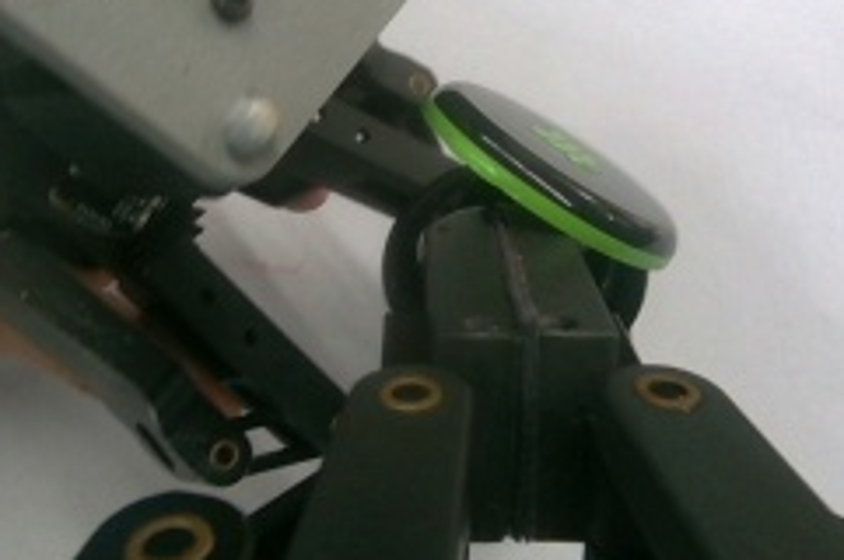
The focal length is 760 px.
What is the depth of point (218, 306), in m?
0.108
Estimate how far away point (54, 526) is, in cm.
20.7
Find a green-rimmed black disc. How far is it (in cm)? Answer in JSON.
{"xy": [534, 162], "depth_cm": 11.9}
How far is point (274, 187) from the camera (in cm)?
17.3
